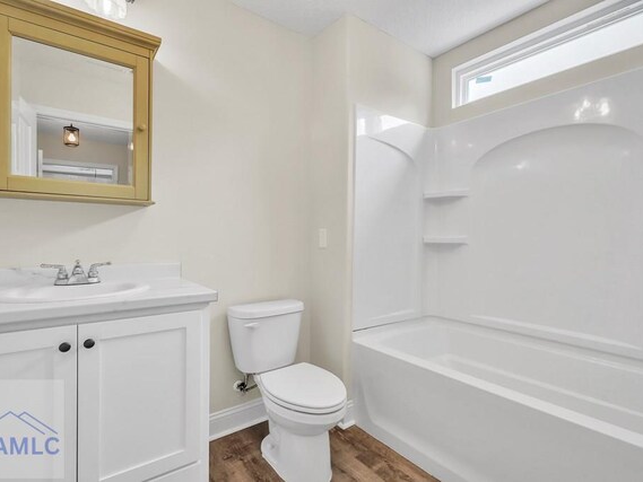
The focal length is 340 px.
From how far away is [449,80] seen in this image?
2.47 meters

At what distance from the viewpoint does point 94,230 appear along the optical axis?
1596 millimetres

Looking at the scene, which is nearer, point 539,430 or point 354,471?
point 539,430

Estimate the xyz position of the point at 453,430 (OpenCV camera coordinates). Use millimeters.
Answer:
(598, 859, 1548)

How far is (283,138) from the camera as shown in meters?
2.20

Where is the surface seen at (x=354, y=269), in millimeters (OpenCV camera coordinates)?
(201, 173, 2105)

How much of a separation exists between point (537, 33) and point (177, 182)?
88.2 inches

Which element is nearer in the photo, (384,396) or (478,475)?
(478,475)

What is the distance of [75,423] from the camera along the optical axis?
1.14 m

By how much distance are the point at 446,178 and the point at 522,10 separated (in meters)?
1.05

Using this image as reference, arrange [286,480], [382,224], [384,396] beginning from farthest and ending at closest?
[382,224]
[384,396]
[286,480]

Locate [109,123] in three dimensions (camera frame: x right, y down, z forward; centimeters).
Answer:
(-97, -54, 156)

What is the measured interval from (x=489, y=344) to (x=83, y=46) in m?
2.65

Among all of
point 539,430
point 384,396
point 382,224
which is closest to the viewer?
point 539,430

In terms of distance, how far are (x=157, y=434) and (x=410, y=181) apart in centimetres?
204

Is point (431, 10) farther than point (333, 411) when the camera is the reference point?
Yes

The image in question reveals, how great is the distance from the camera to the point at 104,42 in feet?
4.90

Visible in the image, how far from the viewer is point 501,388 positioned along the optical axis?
143cm

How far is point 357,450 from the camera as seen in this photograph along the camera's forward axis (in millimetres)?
1823

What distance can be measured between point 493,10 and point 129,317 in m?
2.48

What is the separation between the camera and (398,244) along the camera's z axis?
2.35m

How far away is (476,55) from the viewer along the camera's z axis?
231 cm

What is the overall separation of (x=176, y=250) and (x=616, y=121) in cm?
229
